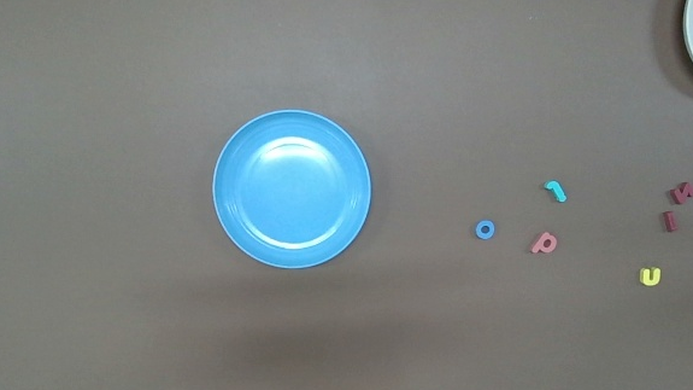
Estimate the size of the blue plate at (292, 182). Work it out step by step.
Real size ≈ 19.7 cm
Edges: (292, 110), (292, 267)
Apparent size = 267 - 110 = 157 px
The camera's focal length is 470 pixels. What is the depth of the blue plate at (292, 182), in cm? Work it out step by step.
Depth = focal length × real size / apparent size = 470 × 19.7 / 157 = 59.0 cm
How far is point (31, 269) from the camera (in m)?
0.62
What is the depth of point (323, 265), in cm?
62.9
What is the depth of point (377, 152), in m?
0.60
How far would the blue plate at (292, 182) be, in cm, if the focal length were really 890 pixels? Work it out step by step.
Depth = focal length × real size / apparent size = 890 × 19.7 / 157 = 111.7 cm
